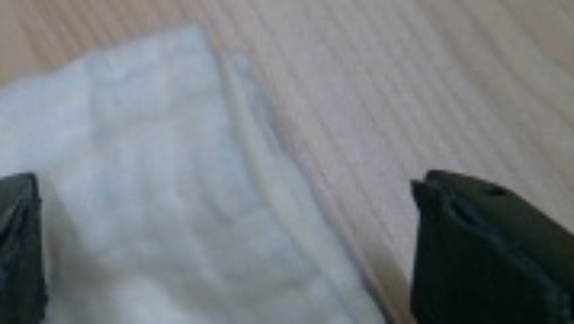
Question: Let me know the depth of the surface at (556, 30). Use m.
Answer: 0.140m.

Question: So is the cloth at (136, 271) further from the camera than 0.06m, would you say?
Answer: Yes.

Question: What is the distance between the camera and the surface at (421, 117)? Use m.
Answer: 0.129m.

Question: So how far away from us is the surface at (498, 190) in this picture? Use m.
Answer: 0.091m.

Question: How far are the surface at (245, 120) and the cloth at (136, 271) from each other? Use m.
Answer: 0.037m.

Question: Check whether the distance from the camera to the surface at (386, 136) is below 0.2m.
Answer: Yes.

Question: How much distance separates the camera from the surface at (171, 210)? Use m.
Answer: 0.097m.

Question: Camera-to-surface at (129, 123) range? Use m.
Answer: 0.104m.

